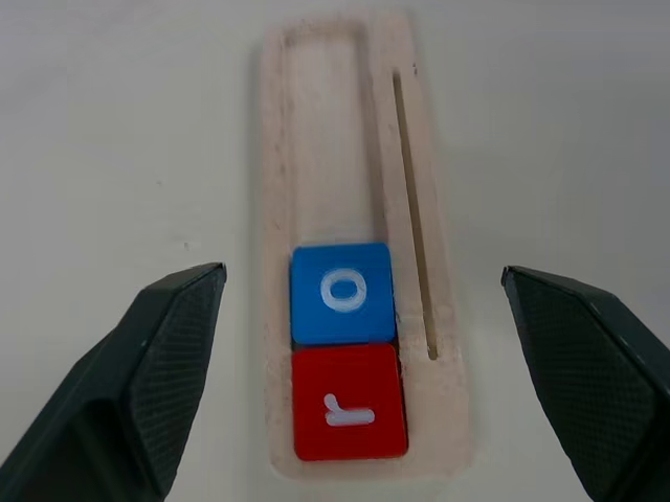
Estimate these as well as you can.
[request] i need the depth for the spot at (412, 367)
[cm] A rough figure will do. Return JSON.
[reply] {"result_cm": 13}
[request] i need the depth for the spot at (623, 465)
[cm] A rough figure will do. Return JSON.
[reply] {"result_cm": 6}
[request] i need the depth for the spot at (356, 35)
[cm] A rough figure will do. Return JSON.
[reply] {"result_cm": 18}
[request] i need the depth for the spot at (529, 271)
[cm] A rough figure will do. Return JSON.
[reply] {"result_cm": 10}
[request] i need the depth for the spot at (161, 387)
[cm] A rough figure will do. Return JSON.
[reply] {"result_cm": 7}
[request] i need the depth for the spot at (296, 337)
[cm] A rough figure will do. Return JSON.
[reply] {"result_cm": 13}
